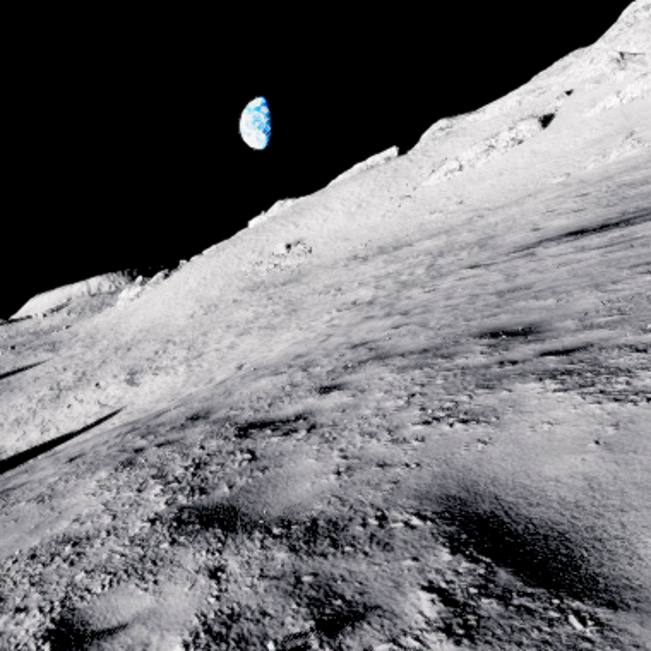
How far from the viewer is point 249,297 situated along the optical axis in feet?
179

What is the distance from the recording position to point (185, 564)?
270 centimetres

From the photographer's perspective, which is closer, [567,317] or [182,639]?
[182,639]

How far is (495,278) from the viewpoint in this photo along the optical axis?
1324 centimetres

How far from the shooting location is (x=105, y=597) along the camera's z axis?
2592mm

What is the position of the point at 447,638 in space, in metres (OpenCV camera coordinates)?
(0.38, 1.00, 1.78)

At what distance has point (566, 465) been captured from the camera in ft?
9.01

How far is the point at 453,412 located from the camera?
395cm

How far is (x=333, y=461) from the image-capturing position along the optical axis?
3652mm

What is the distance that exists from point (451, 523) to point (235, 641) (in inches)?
41.7

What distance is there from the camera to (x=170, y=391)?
2894 cm

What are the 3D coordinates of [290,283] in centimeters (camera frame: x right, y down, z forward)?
(-367, -391, 5268)

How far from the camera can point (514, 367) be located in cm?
465

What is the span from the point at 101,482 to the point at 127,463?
21.6 inches

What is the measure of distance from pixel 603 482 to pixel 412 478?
920mm

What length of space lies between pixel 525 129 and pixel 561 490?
60.9 metres

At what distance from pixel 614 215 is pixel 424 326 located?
14.8 m

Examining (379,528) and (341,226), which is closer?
(379,528)

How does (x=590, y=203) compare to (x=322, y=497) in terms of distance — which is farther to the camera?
(x=590, y=203)

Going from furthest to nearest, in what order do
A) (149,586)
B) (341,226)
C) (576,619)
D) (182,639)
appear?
(341,226), (149,586), (182,639), (576,619)

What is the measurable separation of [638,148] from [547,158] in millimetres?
11153

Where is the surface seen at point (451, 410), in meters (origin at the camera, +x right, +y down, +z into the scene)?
(0.85, 0.61, 3.99)

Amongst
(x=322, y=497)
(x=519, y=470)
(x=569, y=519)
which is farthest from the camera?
(x=322, y=497)
